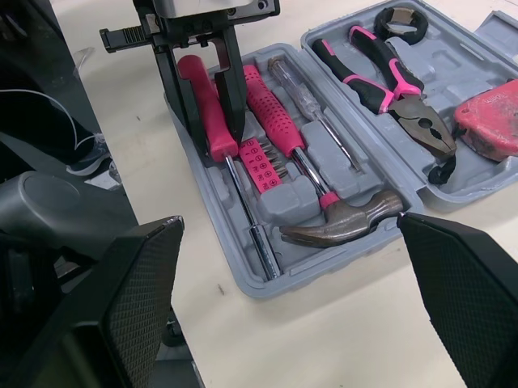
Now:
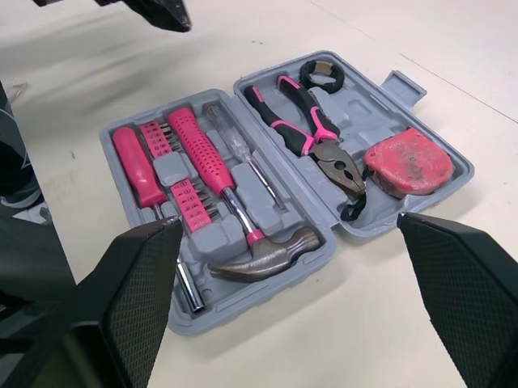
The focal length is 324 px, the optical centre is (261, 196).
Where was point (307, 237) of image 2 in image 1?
[389, 200]
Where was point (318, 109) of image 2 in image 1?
[397, 61]
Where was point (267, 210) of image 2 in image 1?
[342, 171]
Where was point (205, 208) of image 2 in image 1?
[275, 168]
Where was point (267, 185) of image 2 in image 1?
[341, 145]
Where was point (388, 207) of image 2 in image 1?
[482, 171]
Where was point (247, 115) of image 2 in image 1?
[316, 70]
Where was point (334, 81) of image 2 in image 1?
[416, 30]
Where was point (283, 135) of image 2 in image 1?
[358, 91]
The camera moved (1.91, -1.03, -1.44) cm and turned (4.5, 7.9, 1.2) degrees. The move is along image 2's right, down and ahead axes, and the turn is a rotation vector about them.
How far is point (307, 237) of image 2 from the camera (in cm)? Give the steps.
Match in image 1: (389, 200)
Lens distortion: small
With the camera's turn undone = (389, 200) rotated by (-4.5, -7.9, -1.2) degrees = (340, 223)
Shift in x = 340 − 307 = 33 px
Pixels from centre = 340 − 261 = 79 px
Depth = (focal length × move right − pixels from centre × move ahead) ÷ shift = (324 × 1.91 − 79 × (-1.44)) ÷ 33 = (618.84 − (-113.76)) ÷ 33 = 732.6 ÷ 33 = 22.2 cm
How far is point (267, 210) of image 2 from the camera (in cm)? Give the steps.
Match in image 1: (342, 171)
Lens distortion: small
With the camera's turn undone = (342, 171) rotated by (-4.5, -7.9, -1.2) degrees = (295, 196)
Shift in x = 295 − 267 = 28 px
Pixels from centre = 295 − 261 = 34 px
Depth = (focal length × move right − pixels from centre × move ahead) ÷ shift = (324 × 1.91 − 34 × (-1.44)) ÷ 28 = (618.84 − (-48.96)) ÷ 28 = 667.8 ÷ 28 = 23.8 cm
